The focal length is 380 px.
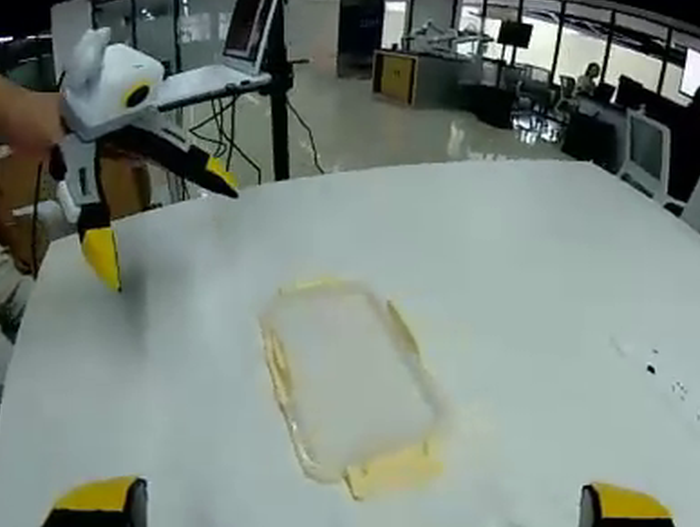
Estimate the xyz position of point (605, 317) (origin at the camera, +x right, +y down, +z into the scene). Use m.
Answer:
(0.277, 0.052, 0.345)

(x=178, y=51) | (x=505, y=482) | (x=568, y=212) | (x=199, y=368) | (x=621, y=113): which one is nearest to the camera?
(x=505, y=482)

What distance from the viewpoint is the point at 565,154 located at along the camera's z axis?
3.597 meters

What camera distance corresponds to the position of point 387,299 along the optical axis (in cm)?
35.3

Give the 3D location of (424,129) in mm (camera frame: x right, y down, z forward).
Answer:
(786, -1461, 3899)

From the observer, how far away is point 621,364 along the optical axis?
28.9cm

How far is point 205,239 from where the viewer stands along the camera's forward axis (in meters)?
0.434

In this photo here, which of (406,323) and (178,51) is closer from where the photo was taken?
(406,323)

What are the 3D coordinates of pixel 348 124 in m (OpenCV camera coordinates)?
(-0.025, -1.499, 3.902)

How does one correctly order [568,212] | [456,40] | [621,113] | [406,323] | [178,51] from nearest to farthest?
[406,323], [568,212], [621,113], [456,40], [178,51]

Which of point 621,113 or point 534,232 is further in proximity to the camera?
point 621,113

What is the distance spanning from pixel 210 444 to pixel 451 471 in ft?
0.527

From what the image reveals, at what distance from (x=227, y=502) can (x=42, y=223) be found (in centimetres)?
95.7

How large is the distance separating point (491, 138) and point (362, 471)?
4249 mm

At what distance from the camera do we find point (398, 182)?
59.6 cm

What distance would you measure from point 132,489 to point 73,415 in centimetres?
21.8

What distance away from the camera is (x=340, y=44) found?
18.731ft

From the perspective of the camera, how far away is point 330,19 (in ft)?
18.139

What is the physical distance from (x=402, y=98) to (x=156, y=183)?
350.5 centimetres

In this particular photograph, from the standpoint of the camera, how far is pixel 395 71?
185.52 inches

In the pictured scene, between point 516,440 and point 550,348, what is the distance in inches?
4.39

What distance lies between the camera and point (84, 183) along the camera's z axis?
237mm

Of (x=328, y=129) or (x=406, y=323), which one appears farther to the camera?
(x=328, y=129)
